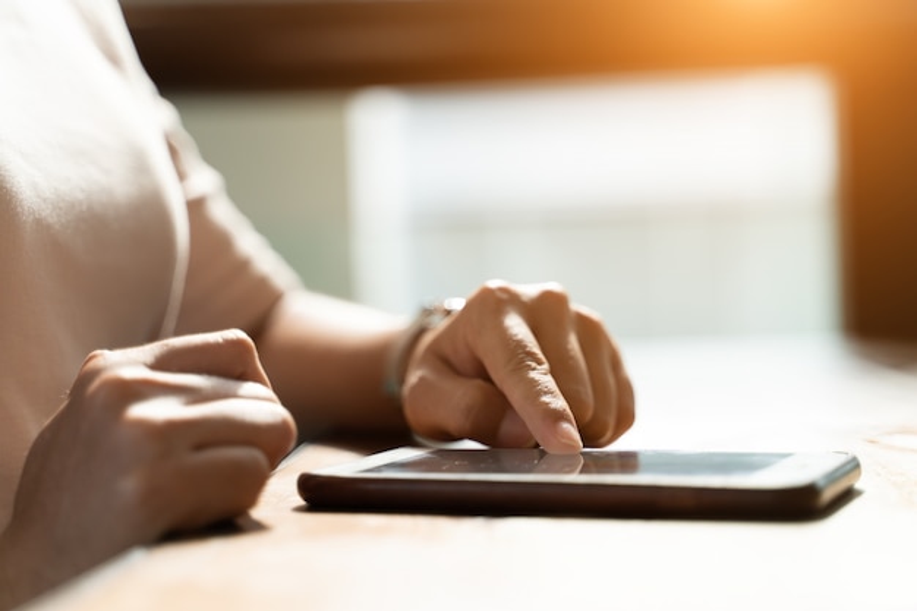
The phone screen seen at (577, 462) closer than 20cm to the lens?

No

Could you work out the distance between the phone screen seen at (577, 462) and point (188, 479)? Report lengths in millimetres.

113

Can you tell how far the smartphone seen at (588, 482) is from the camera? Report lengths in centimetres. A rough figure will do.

46

